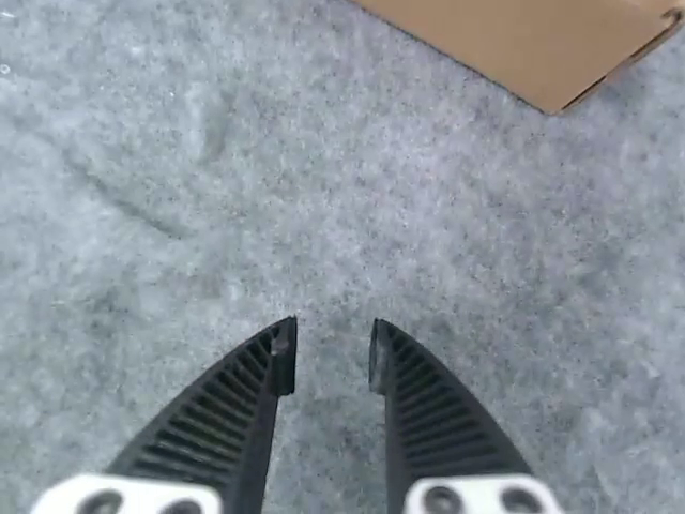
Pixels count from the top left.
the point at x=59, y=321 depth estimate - 5.2 in.
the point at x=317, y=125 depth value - 6.0 in.
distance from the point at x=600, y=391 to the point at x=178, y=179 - 5.7 in.
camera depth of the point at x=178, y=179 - 5.7 in.
